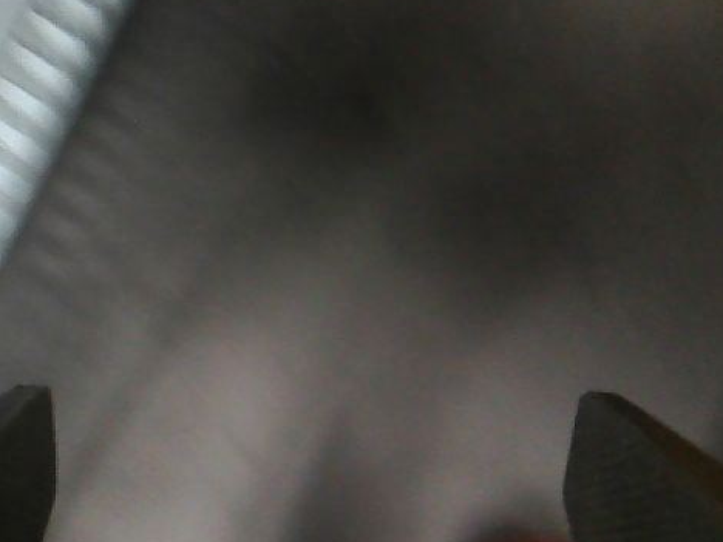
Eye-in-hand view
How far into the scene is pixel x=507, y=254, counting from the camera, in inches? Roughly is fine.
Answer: That's 14 inches.
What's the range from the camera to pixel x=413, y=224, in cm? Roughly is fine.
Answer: Roughly 36 centimetres from the viewpoint.
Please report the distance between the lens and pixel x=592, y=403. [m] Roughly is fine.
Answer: It's about 0.12 metres away.
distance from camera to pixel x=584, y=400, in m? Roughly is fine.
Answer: Roughly 0.12 metres.
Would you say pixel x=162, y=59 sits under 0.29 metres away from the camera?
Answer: nope
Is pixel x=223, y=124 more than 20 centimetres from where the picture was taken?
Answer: yep
